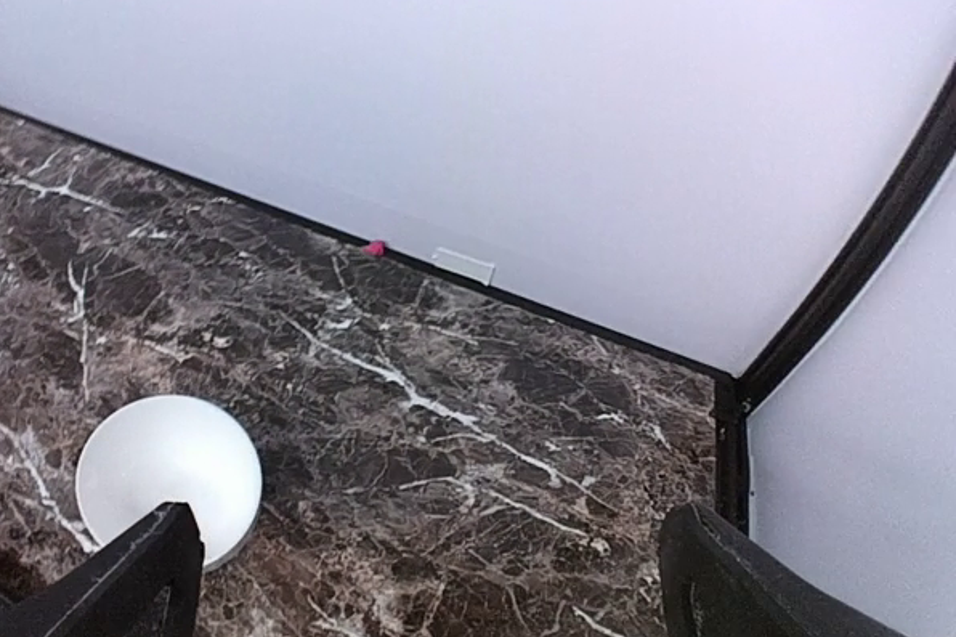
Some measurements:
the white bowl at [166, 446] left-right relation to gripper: left
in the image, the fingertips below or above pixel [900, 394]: below
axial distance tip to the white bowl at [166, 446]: 6.7 inches
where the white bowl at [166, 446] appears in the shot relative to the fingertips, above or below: above
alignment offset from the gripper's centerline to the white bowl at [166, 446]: left by 6.7 inches; down by 6.1 inches
